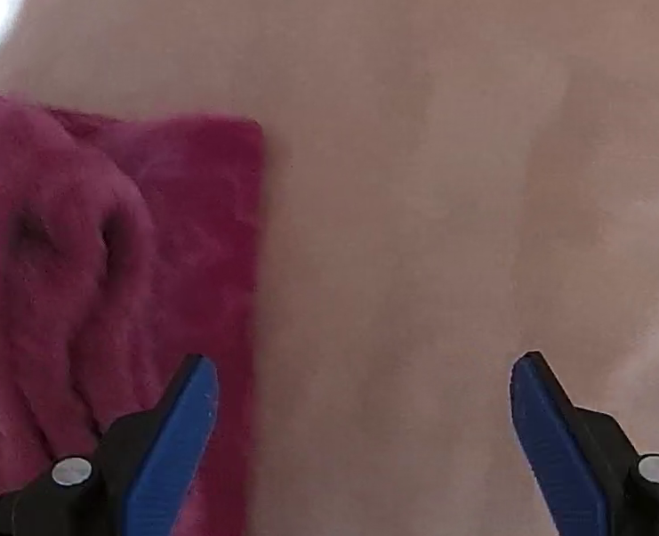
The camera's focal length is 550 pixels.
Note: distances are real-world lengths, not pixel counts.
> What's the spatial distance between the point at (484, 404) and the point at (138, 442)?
about 16.8 cm
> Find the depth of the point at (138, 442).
about 9.3 cm
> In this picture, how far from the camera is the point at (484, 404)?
about 22.5 cm
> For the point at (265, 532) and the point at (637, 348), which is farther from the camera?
the point at (265, 532)
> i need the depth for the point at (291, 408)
about 25.7 cm
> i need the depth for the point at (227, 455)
about 25.7 cm
